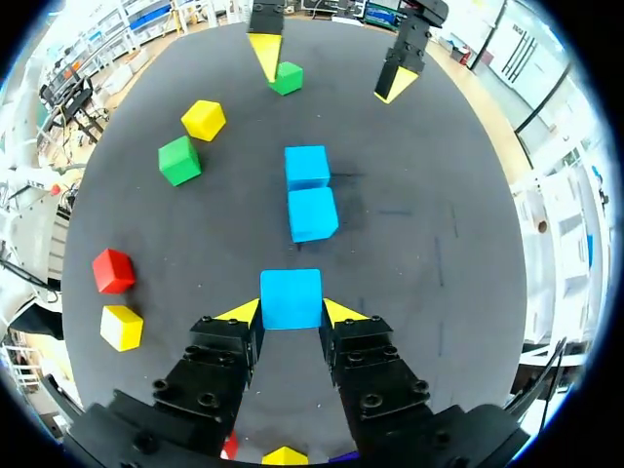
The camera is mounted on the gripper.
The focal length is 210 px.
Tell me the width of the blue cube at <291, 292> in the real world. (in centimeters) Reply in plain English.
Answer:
For the blue cube at <291, 292>, the width is 2.9 cm.
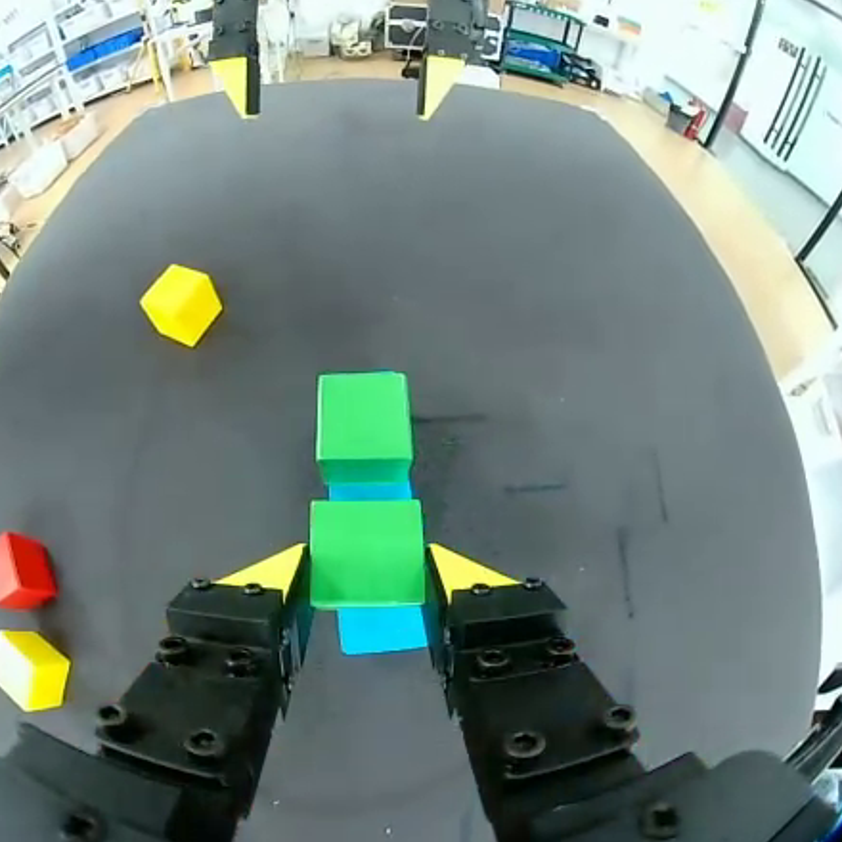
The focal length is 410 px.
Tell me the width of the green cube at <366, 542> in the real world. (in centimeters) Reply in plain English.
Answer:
For the green cube at <366, 542>, the width is 2.9 cm.
